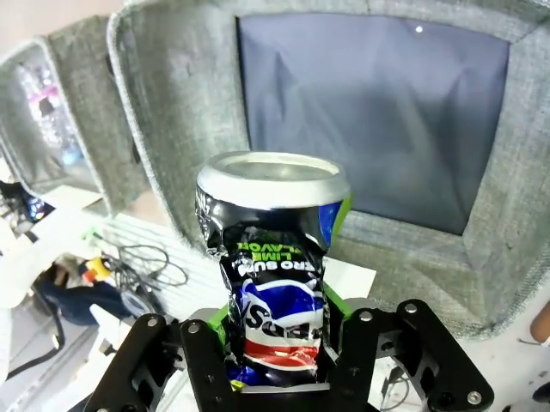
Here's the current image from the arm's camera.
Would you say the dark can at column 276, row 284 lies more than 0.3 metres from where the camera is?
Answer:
no
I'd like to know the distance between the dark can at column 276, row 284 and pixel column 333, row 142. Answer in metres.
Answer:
roughly 0.16 metres
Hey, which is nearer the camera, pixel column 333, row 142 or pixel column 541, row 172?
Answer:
pixel column 541, row 172
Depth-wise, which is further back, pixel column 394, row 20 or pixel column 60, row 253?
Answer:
pixel column 60, row 253
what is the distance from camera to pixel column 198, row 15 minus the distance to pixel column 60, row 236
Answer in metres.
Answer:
roughly -0.50 metres
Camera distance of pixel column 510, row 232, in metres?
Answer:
roughly 0.17 metres
